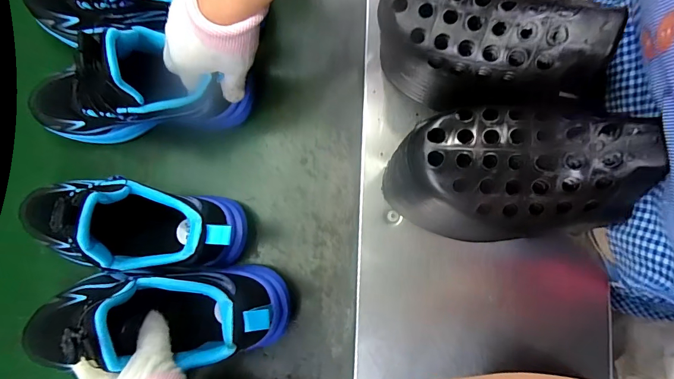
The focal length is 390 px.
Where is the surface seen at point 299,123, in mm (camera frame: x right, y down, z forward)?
(-42, -74, 432)

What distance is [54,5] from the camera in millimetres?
395

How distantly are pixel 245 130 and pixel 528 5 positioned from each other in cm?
30.8

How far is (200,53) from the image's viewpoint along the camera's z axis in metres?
0.30

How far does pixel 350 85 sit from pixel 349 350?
0.921 feet

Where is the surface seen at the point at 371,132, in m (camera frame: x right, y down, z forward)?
(0.035, -0.058, 0.392)

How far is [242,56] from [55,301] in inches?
12.01

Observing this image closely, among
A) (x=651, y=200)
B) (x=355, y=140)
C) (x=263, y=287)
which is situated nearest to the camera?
(x=651, y=200)

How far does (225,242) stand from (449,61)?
0.22 m

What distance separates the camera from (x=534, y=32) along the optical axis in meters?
0.23

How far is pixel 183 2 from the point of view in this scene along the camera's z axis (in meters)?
0.30

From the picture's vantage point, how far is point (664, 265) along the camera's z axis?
226 mm

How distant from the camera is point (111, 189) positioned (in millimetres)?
319

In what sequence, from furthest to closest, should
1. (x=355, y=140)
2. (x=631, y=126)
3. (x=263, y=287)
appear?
(x=355, y=140) → (x=263, y=287) → (x=631, y=126)

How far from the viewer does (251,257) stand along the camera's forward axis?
42.0cm

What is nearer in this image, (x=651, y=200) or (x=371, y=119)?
(x=651, y=200)

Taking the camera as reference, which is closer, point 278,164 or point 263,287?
point 263,287

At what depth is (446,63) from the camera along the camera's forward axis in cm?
25.8

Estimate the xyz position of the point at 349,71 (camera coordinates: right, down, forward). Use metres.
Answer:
(0.014, -0.131, 0.429)

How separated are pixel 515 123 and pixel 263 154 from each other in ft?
0.88

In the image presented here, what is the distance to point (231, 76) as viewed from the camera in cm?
34.1

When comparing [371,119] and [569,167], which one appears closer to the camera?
[569,167]

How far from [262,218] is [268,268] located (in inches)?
2.17
